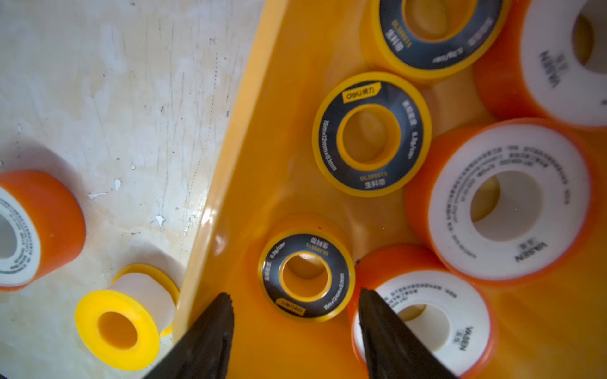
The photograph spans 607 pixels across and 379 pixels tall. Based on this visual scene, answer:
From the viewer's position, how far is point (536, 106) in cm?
9.0

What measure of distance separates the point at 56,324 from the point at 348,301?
0.234 m

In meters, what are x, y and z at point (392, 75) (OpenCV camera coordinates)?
(0.044, -0.045, 0.097)

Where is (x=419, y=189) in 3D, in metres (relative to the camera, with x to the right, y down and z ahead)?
(0.061, 0.003, 0.105)

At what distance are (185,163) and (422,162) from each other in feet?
0.444

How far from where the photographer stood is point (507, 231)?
104 mm

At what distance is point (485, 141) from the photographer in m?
0.094

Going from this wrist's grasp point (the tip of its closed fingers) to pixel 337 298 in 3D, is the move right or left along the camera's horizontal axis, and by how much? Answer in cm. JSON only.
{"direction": "right", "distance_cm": 2.3}

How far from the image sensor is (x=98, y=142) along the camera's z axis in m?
0.138

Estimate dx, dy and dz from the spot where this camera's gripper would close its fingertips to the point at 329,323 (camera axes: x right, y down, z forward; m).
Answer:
(0.021, 0.036, 0.045)

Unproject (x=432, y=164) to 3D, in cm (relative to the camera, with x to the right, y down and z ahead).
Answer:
(6.5, -0.8, 10.1)

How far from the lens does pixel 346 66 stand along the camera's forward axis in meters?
0.111

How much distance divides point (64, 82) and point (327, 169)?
171mm

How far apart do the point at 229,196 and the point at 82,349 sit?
222 mm

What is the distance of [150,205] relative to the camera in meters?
0.144

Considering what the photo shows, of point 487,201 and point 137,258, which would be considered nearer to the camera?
point 487,201

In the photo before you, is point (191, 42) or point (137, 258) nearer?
point (191, 42)

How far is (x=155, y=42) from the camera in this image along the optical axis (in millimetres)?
123

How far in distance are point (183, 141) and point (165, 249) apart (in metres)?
0.073

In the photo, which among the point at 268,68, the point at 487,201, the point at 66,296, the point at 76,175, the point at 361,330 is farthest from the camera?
the point at 66,296

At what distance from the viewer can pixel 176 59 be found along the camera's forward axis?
124 mm

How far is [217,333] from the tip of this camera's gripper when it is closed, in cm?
3.4

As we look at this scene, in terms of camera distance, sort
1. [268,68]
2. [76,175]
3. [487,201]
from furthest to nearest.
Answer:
[76,175] → [487,201] → [268,68]

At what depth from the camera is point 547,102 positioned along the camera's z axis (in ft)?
0.293

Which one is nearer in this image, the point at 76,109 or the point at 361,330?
the point at 361,330

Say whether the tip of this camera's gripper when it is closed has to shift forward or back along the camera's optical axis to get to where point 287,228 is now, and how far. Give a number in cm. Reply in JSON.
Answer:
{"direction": "forward", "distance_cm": 2.2}

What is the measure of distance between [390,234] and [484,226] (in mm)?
46
